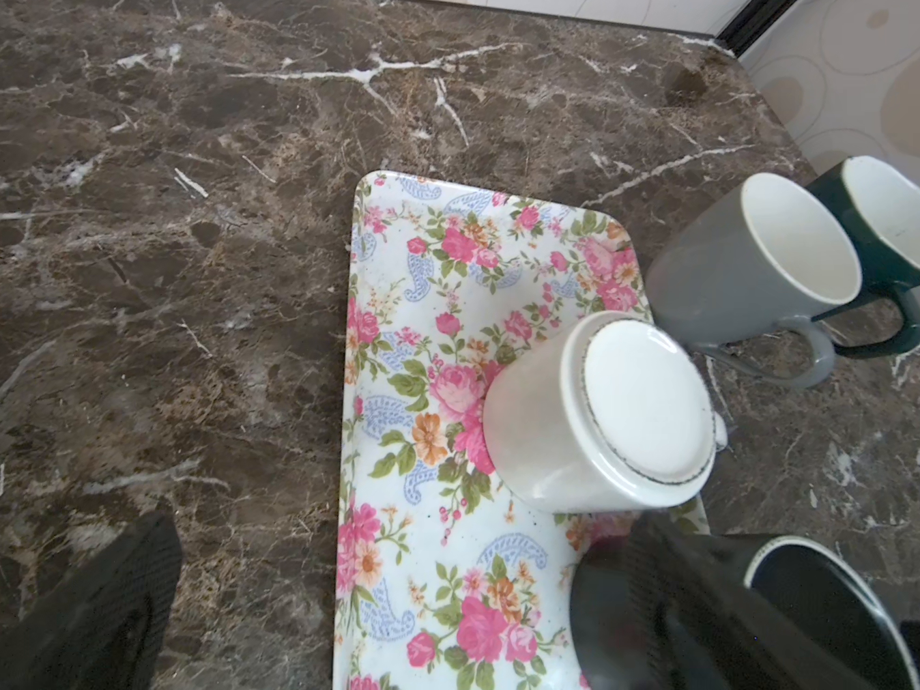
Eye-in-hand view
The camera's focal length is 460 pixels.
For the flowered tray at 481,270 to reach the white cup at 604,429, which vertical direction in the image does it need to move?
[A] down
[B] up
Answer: A
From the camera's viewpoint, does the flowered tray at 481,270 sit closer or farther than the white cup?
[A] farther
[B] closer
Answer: A
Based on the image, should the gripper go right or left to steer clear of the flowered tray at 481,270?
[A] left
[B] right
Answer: A
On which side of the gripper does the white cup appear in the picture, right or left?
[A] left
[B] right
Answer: B
